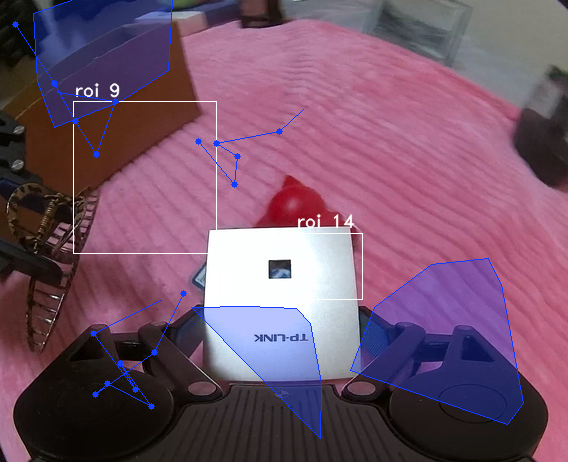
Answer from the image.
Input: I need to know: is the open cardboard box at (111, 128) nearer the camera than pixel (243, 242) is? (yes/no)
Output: no
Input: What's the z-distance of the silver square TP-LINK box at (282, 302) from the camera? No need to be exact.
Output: about 0.12 m
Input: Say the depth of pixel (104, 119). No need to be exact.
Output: about 0.22 m
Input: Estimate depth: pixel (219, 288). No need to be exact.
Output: about 0.12 m
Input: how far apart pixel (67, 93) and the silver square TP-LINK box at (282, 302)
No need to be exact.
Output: about 0.26 m
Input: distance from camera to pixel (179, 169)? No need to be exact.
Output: about 0.25 m
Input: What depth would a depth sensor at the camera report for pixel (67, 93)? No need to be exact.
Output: about 0.17 m
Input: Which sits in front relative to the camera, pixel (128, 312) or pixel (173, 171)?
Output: pixel (128, 312)
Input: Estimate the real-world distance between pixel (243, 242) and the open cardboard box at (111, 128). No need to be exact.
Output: about 0.22 m
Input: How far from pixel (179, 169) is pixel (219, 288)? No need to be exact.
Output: about 0.16 m
